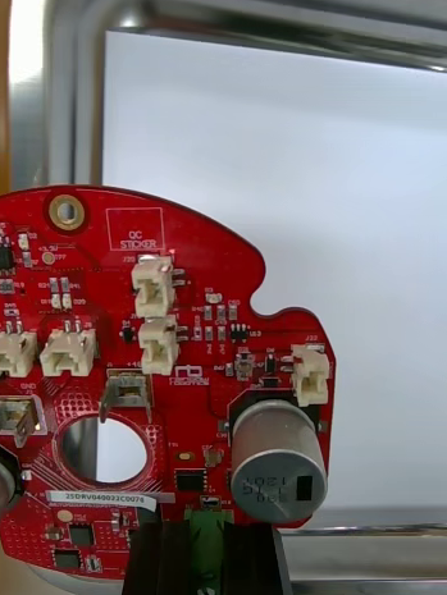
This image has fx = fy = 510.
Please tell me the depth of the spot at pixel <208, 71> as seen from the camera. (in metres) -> 0.172 metres
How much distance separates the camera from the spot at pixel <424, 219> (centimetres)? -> 20.4 centimetres
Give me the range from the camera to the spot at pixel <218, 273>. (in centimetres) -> 8.6 centimetres
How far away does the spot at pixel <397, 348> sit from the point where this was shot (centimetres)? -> 22.4 centimetres
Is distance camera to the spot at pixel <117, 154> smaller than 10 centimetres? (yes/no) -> no
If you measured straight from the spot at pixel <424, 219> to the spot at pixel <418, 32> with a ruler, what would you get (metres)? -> 0.069 metres
